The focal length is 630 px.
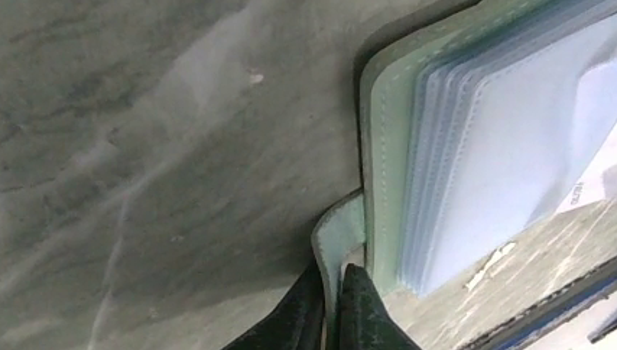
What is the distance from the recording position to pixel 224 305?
13.9 cm

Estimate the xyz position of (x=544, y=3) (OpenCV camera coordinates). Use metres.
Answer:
(0.040, -0.029, 0.102)

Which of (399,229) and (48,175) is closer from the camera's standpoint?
(48,175)

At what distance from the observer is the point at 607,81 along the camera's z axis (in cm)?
12.0

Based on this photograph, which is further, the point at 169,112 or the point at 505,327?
the point at 505,327

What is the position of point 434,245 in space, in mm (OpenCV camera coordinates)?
(28, 16, 138)

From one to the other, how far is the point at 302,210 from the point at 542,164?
55 millimetres

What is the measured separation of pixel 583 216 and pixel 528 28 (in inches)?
7.08

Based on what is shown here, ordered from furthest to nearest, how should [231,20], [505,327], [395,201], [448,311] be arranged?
[505,327] > [448,311] > [395,201] > [231,20]

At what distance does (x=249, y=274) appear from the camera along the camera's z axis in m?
0.133

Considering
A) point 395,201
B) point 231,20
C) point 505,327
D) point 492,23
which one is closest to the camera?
point 231,20

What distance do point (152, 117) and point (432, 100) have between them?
45 millimetres

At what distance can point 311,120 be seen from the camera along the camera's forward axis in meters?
0.102

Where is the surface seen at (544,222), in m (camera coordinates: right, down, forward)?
(0.090, 0.018, 0.231)

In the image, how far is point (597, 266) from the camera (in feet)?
1.292

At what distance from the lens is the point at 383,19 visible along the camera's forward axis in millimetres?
92

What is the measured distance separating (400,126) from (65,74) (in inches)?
2.19

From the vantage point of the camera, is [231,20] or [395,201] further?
[395,201]

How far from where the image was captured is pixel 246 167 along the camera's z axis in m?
0.103

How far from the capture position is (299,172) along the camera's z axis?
0.113 m

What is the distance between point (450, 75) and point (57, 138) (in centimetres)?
5.7

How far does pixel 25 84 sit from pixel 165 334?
0.254 feet

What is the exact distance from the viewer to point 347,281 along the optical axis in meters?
0.128
